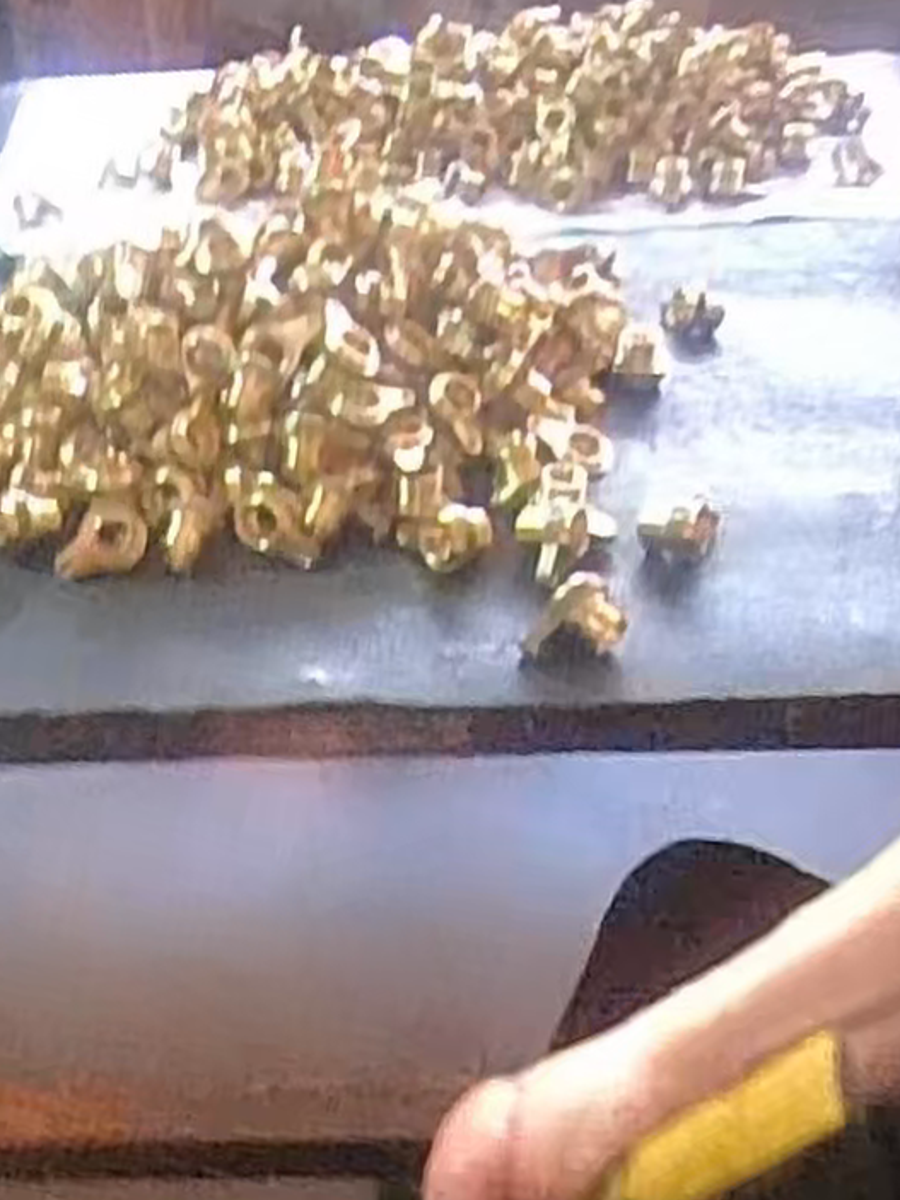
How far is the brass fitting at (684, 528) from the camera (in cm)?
62.0
